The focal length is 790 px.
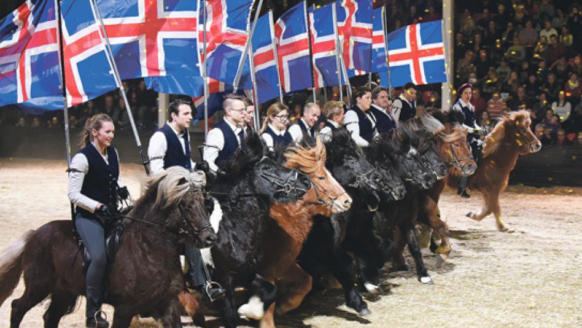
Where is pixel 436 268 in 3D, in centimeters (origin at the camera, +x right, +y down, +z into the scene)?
(166, 118, 899)

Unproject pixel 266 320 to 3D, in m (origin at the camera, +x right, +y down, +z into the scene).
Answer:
(-0.18, 1.19, 6.00)

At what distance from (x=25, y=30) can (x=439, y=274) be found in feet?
16.2

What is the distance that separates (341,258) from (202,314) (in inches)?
63.0

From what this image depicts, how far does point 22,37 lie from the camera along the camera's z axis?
677cm

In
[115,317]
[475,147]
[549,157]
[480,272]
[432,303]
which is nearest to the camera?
[115,317]

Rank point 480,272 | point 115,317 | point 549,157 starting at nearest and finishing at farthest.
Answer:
point 115,317 < point 480,272 < point 549,157

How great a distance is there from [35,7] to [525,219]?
845 cm

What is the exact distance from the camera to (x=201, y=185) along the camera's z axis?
534cm

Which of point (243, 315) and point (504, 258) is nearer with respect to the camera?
point (243, 315)

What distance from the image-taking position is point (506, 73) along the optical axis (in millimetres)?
17281

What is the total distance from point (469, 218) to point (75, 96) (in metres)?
7.39

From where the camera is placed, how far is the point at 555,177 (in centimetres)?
1579

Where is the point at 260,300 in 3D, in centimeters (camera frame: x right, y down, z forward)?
(-23, 102, 589)

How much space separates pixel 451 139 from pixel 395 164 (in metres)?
1.76

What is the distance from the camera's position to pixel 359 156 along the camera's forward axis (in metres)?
7.34

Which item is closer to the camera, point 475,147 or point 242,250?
point 242,250

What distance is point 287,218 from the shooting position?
20.6ft

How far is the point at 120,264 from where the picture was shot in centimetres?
516

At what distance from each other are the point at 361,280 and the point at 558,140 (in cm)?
954

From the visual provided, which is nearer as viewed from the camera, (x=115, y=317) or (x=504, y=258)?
(x=115, y=317)

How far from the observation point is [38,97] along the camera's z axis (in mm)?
6756

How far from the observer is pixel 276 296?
22.4 feet
